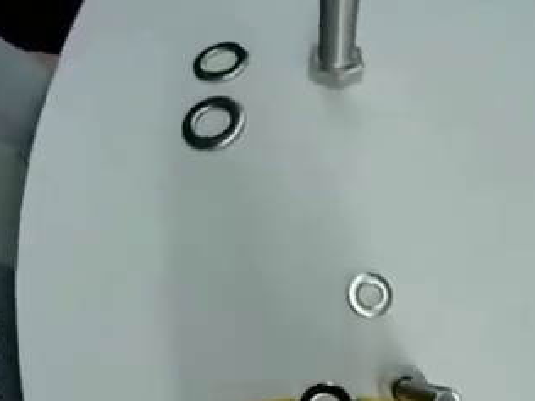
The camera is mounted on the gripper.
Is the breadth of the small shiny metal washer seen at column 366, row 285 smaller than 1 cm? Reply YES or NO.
NO
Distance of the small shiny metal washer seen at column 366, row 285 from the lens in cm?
15.9
